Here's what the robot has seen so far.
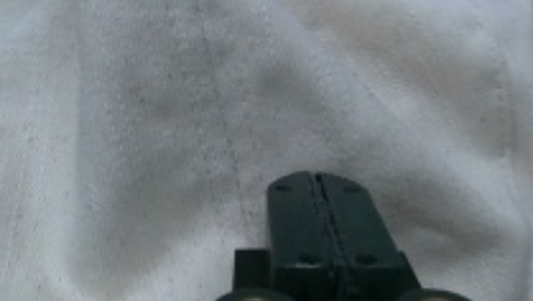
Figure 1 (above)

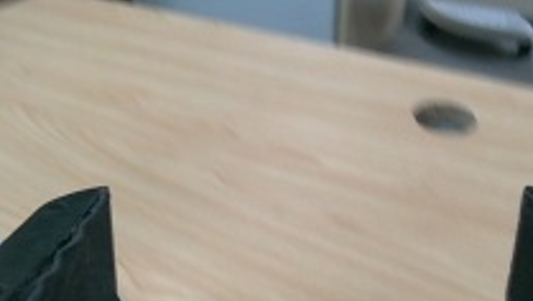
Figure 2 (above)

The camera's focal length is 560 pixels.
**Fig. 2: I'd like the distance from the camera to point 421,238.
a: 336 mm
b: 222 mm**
a

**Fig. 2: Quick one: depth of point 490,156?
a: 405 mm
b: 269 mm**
a

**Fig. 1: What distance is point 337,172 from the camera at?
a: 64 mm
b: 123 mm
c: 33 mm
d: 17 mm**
b

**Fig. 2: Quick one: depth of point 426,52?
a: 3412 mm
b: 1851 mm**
b

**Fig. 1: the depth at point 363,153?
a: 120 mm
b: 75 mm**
a

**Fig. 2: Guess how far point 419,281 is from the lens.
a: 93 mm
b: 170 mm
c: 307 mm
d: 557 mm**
c

